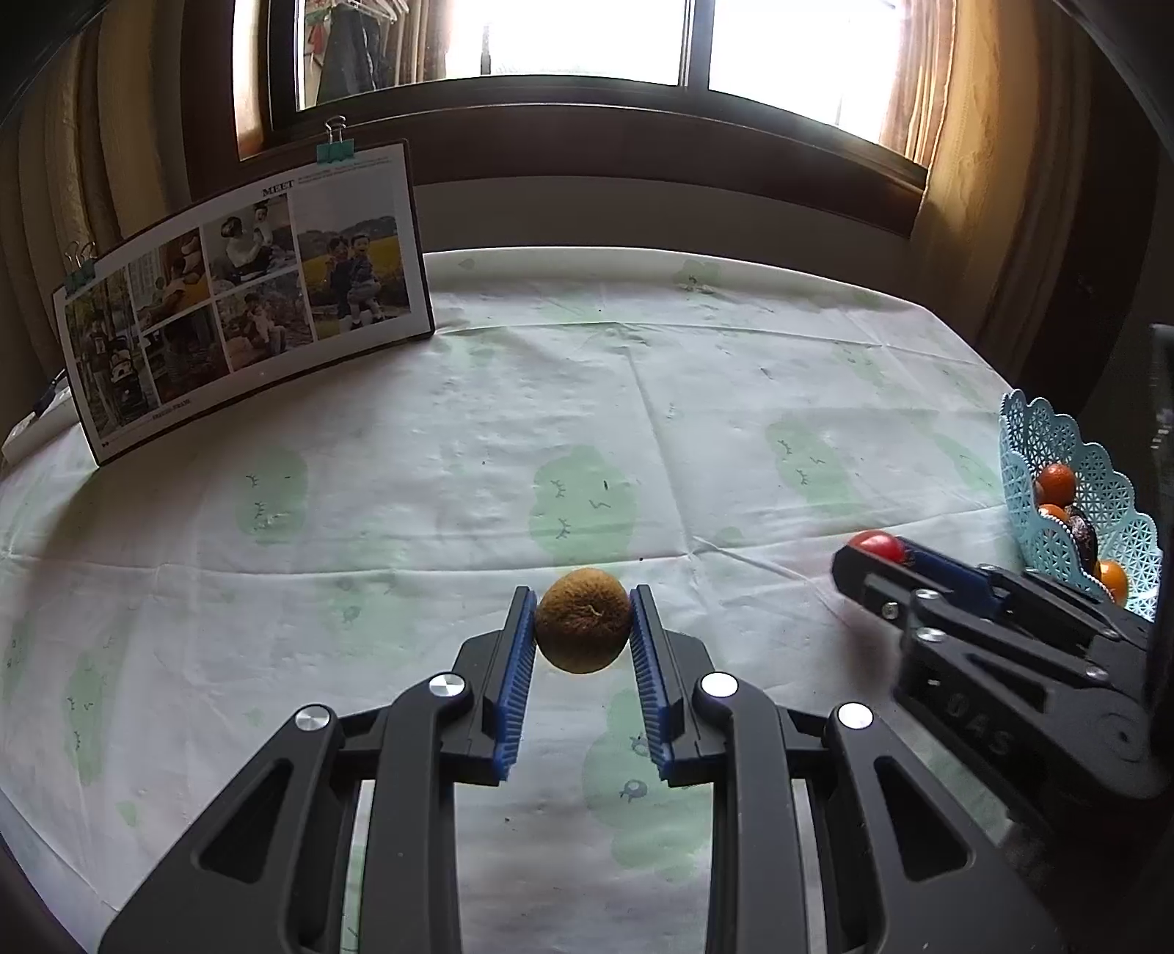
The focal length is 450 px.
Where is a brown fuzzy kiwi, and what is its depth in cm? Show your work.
Pixel: (582, 620)
Endpoints: (562, 670), (605, 571)
Size in the image = sqrt((605 - 562)^2 + (670 - 571)^2) = 108 px
Physical size ≈ 2.8 cm
Depth = focal length * physical size / size in the image = 450 * 2.8 / 108 = 11.7 cm
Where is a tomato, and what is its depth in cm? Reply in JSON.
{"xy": [879, 547], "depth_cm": 14.7}
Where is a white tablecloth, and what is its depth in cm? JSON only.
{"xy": [514, 411], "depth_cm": 23.4}
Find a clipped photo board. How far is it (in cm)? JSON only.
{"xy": [243, 293], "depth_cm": 21.2}
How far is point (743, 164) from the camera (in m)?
0.54
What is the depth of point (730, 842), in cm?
4.3
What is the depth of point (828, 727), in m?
0.06
